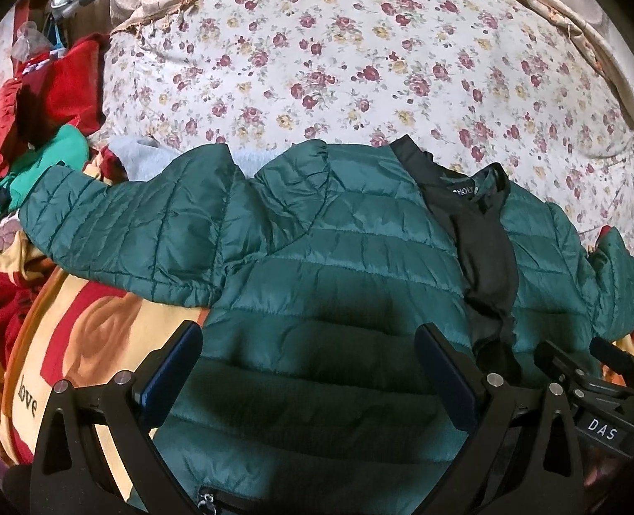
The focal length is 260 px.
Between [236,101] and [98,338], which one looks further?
[236,101]

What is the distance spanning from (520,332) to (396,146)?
0.249m

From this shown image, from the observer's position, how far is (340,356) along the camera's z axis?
16.1 cm

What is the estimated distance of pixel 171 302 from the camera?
177 mm

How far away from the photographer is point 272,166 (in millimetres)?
284

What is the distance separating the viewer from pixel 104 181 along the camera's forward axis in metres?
0.296

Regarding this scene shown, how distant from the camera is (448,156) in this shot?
314mm

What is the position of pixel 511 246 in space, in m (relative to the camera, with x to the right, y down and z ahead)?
(0.228, -0.013, 0.238)

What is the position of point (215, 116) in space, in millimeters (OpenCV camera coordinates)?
(-163, -231, 349)

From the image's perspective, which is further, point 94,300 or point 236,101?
point 236,101

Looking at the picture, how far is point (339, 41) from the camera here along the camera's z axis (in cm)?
28.4

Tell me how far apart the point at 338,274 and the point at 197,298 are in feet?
0.378

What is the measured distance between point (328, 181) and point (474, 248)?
17.3 centimetres

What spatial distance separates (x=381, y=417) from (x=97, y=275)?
0.865 feet

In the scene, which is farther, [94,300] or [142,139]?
[142,139]

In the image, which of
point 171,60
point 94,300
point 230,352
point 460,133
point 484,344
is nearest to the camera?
point 230,352

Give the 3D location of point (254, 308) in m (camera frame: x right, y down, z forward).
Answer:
(-0.045, 0.037, 0.182)

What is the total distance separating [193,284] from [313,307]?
96 millimetres

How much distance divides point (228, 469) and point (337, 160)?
0.972ft

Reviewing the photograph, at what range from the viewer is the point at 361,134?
0.327 m

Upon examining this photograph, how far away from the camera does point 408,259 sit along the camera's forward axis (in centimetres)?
22.8

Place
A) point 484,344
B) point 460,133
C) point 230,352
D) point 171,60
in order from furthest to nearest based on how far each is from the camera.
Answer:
point 171,60
point 460,133
point 484,344
point 230,352

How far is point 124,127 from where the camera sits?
0.370m
